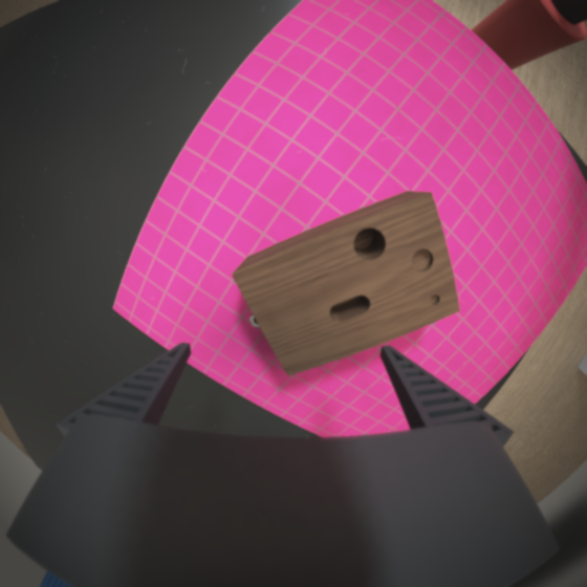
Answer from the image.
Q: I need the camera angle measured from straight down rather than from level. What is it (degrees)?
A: 22
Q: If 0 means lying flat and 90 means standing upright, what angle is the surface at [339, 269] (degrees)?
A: 0
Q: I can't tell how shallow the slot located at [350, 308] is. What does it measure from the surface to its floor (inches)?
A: 1
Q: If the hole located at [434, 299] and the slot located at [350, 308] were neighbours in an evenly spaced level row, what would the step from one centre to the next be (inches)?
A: 2
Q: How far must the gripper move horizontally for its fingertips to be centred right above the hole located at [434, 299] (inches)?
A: 4
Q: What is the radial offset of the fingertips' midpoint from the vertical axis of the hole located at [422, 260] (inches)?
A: 3
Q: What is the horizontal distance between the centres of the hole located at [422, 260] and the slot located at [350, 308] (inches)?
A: 2
